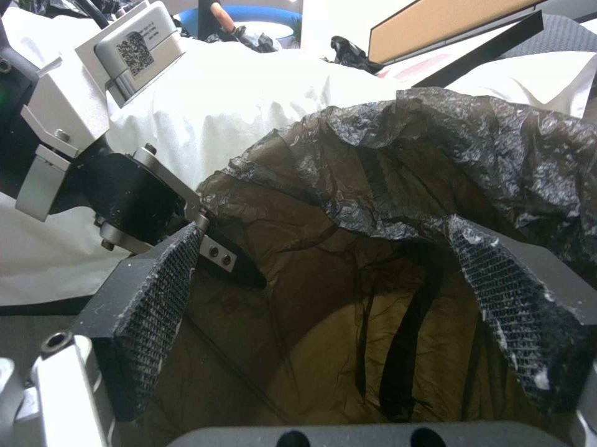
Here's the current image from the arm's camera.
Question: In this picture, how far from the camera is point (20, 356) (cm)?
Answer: 43.0

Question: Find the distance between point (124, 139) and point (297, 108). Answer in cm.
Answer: 23.0

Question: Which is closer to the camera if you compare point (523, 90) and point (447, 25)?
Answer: point (523, 90)

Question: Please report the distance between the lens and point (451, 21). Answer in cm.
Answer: 139.6

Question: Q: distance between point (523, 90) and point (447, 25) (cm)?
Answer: 108.4

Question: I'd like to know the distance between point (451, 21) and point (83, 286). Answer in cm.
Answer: 161.3

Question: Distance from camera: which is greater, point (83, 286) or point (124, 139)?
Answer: point (83, 286)

